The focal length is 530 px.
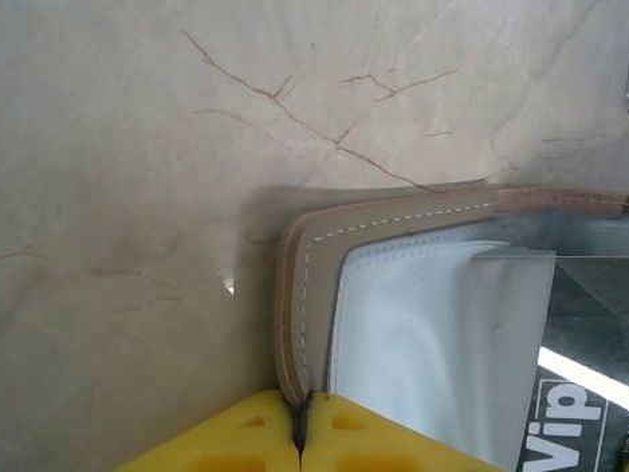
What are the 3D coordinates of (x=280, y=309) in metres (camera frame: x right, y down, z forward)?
(-0.006, 0.012, 0.086)

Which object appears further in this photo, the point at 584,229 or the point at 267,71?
the point at 584,229

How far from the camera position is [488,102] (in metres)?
0.11

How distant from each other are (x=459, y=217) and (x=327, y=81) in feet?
0.13

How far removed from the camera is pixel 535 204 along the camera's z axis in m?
0.12

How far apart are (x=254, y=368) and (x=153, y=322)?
0.02 metres

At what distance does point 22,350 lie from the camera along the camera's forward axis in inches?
2.55

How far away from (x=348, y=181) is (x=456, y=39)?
0.112ft

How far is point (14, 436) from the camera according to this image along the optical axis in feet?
0.22

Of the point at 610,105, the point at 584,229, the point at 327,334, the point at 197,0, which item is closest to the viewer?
the point at 197,0

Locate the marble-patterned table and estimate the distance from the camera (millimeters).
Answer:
(78, 105), 60 millimeters

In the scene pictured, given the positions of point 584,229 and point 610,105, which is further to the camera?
point 610,105

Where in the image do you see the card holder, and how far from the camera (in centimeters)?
(413,306), 10.2 centimeters

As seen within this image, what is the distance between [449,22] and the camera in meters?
0.09

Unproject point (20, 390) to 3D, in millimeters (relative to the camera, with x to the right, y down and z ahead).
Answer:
(-38, 20, 66)

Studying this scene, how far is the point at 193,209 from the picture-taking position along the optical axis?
74 mm

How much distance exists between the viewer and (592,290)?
11.3 cm

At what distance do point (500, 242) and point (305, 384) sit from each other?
52mm

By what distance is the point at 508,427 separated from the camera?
0.12 metres
